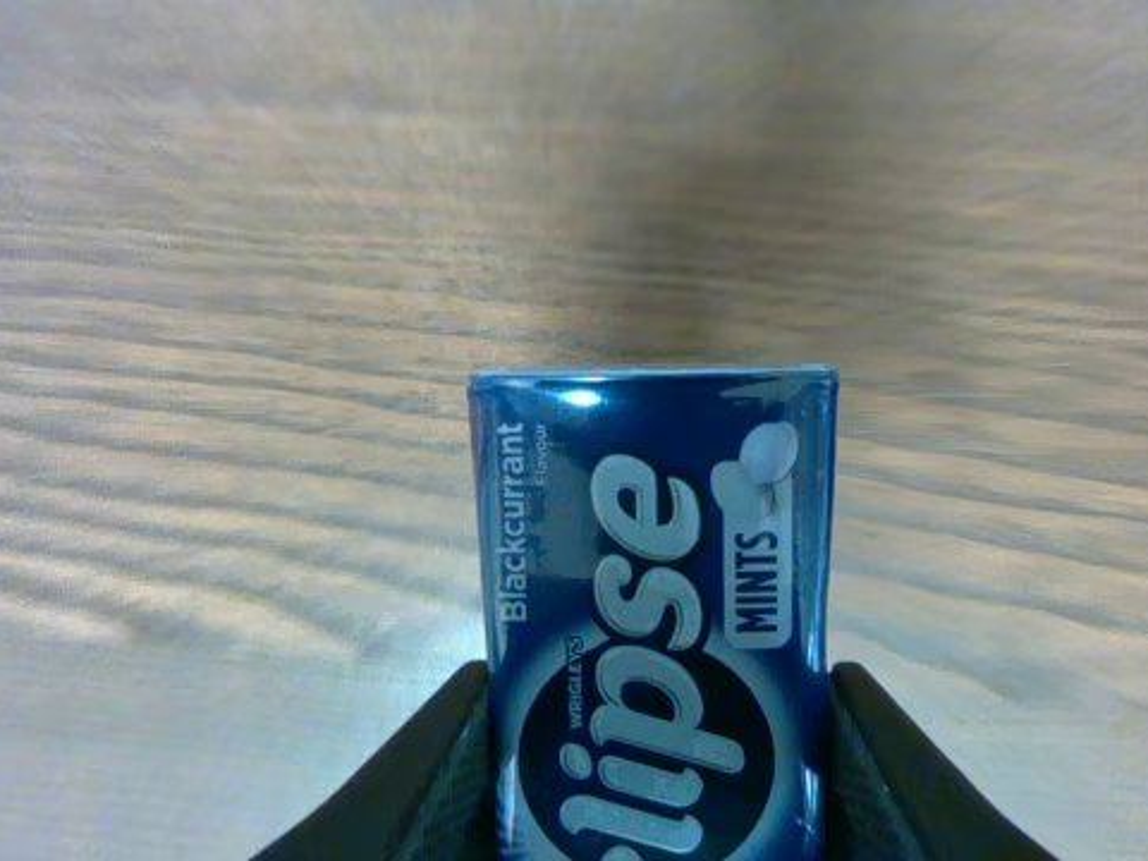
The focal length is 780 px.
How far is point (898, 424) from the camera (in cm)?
19.2
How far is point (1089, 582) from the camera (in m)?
0.190
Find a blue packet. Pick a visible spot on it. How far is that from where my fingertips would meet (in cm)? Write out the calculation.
Where the fingertips would meet: at (646, 708), depth ≈ 9.5 cm
Blue packet: at (656, 469), depth ≈ 7.7 cm
Ahead = object depth - fingertip depth = 7.7 - 9.5 = -1.8 cm
Right of the fingertips ≈ 0.1 cm
Down from the fingertips ≈ -3.0 cm
Total distance = sqrt(ahead^2 + right^2 + down^2) = sqrt((-1.8)^2 + 0.1^2 + (-3.0)^2) = 3.5 cm
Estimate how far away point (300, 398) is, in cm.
19.8
